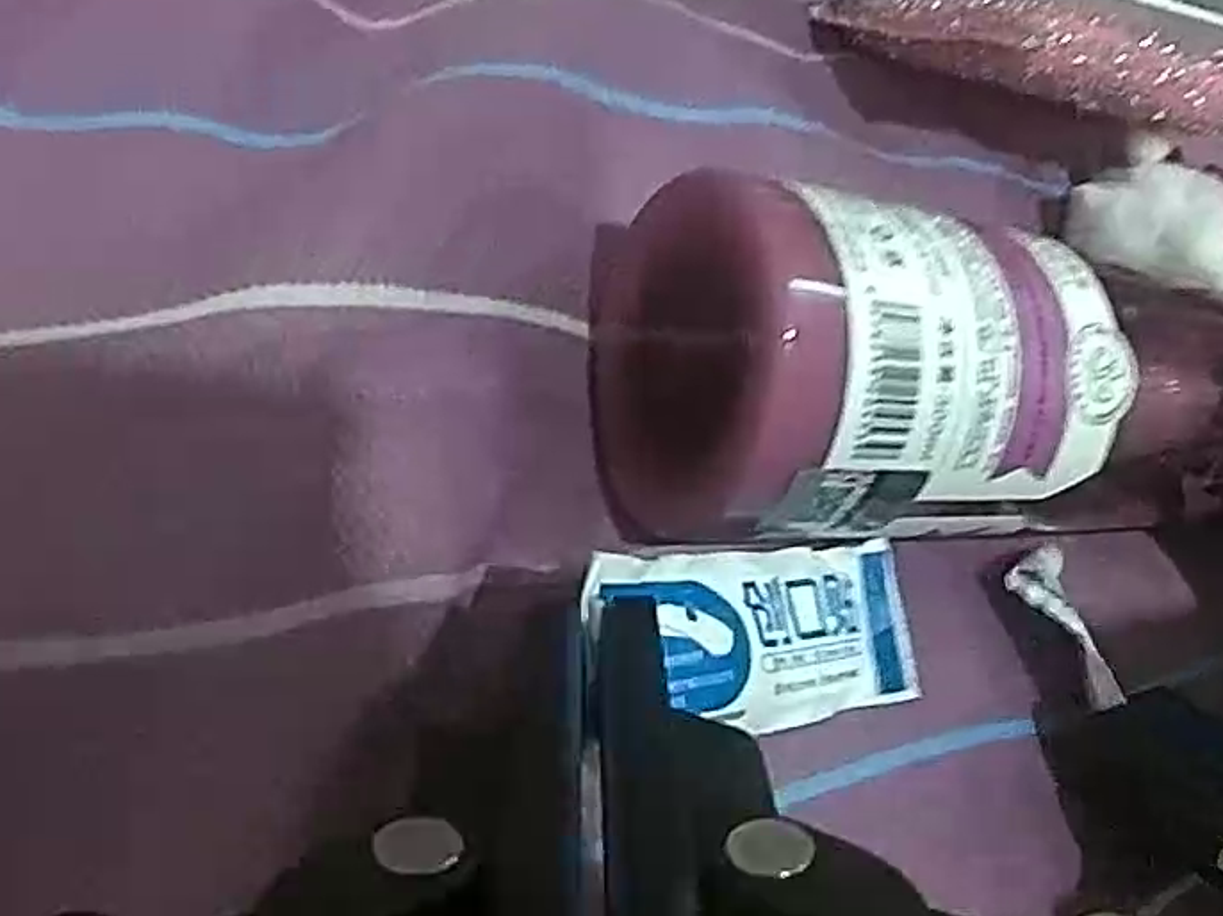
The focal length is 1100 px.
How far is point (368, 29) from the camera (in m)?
0.193
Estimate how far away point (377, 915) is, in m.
0.072
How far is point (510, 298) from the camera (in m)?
0.168
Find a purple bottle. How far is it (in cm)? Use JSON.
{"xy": [801, 360], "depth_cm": 13.9}
